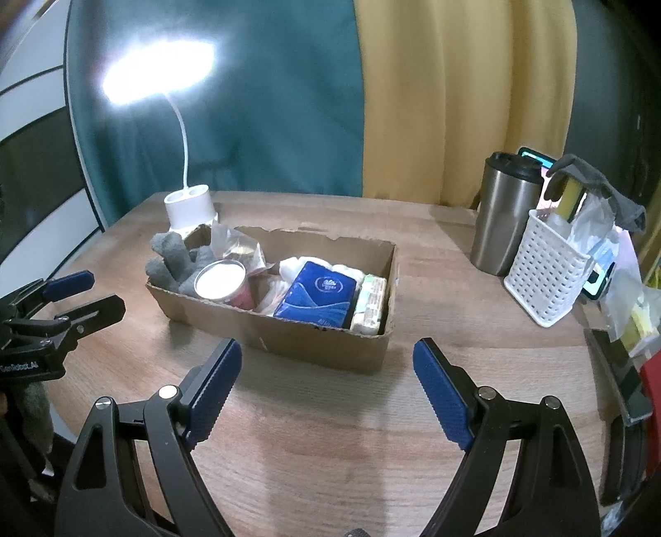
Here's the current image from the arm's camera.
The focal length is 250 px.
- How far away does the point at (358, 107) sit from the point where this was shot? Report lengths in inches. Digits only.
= 15.5
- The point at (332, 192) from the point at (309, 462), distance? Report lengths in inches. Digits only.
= 19.6
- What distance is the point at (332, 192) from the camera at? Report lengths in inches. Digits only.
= 21.1
